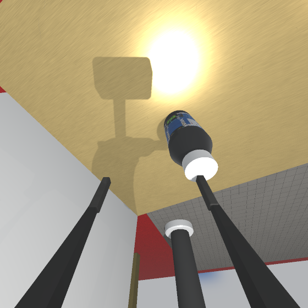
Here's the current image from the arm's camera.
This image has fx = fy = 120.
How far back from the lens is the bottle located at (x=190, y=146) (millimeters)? It's 122 millimeters away.
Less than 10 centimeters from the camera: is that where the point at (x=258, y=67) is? nope
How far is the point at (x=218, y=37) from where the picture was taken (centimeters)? Maybe 15.5 centimeters.
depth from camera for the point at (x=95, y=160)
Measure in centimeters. It's about 25.8 centimeters away.
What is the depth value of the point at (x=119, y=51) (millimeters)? About 162 millimeters from the camera.
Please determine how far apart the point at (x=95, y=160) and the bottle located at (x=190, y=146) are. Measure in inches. I get 8.3 inches.
